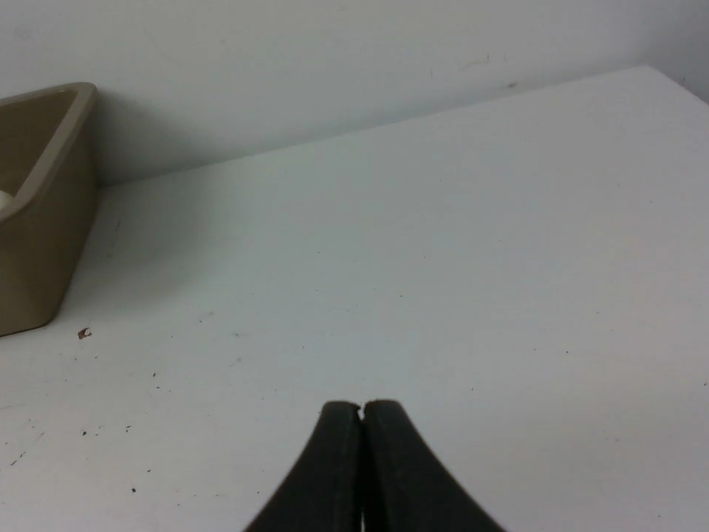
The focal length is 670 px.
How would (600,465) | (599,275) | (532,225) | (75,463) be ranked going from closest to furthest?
(600,465), (75,463), (599,275), (532,225)

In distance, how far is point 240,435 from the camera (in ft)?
1.059

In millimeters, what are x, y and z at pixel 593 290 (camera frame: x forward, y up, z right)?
(362, -13, 128)

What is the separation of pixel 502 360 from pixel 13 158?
425 millimetres

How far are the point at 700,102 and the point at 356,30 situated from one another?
266 millimetres

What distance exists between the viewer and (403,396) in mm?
324

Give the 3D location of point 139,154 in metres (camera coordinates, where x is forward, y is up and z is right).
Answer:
(0.576, 0.096, -0.185)

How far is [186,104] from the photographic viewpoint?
55.7cm

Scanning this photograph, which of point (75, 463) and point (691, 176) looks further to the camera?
point (691, 176)

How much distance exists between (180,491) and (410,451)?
9.33 inches

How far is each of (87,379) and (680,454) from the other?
11.85 inches

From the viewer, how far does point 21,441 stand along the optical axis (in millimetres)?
346

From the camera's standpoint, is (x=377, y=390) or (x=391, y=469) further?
(x=377, y=390)

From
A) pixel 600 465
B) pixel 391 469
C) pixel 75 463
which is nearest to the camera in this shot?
pixel 391 469

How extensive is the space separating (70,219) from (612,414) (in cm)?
36.3

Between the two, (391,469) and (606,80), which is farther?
(606,80)

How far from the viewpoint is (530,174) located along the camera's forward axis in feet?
1.541

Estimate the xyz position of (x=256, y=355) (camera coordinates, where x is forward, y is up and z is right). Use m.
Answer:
(0.367, -0.050, -0.054)

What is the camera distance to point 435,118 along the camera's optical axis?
0.569 metres

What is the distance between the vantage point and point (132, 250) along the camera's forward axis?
1.583 ft

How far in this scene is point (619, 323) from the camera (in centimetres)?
34.0

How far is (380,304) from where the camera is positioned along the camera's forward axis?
1.257 ft

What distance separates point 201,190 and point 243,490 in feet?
0.992
